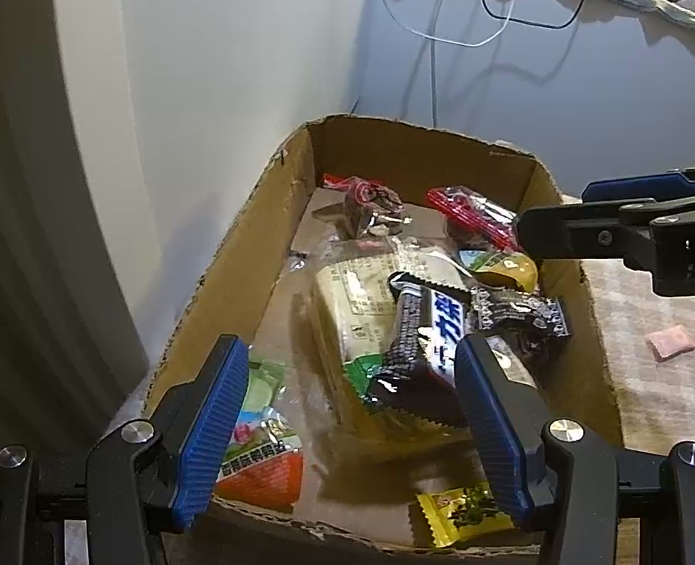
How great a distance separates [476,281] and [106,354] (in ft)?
0.64

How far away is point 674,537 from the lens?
1.97 inches

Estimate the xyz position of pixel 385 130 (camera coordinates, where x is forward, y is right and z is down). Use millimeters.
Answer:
(286, 25, -100)

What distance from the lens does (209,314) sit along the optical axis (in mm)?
175

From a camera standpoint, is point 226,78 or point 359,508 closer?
point 359,508

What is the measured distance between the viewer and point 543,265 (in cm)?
23.4

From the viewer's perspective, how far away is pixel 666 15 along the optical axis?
1.589 feet

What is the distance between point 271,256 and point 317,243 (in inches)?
1.70

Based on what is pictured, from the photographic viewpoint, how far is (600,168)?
709 mm

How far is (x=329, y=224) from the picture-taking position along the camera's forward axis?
288 mm

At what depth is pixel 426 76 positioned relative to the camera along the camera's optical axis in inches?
26.52

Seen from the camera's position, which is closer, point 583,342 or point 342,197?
point 583,342

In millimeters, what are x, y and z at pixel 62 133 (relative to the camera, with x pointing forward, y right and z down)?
(124, -96, -47)

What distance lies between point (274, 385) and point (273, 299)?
55 millimetres

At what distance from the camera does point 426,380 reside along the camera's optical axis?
0.16 metres

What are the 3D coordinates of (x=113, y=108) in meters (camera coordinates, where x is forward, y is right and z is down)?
(0.141, -0.086, -0.061)

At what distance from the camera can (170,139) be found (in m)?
0.20

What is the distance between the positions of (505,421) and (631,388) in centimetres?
19.8

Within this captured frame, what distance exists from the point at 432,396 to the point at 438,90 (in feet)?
2.13

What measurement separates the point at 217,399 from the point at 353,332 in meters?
0.10

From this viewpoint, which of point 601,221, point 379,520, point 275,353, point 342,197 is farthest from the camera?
point 342,197

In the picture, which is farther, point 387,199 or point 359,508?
point 387,199

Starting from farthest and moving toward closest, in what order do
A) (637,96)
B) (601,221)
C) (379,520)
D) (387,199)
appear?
(637,96), (387,199), (379,520), (601,221)
